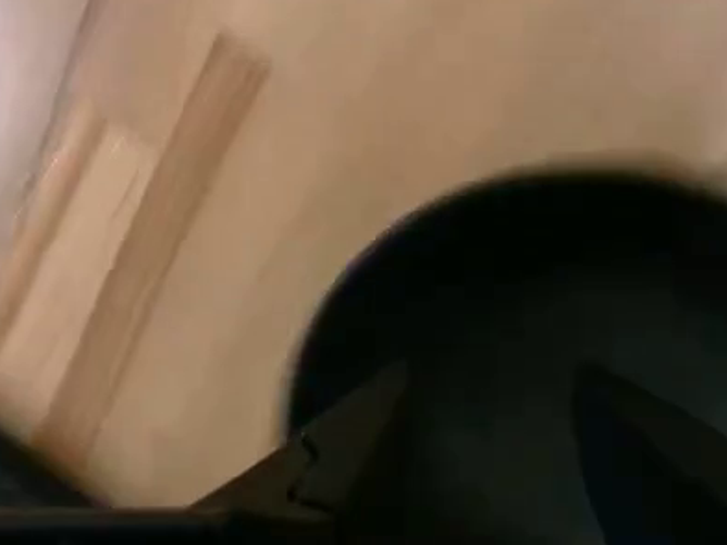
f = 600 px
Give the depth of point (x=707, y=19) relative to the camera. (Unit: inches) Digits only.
6.4
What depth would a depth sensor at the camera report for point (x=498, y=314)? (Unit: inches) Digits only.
7.7
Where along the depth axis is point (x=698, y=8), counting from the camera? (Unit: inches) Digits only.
6.4
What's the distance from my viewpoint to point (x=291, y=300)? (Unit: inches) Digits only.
8.9
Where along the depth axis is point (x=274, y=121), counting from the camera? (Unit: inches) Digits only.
8.4
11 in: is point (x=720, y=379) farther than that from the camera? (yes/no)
No
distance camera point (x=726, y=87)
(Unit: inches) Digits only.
6.5
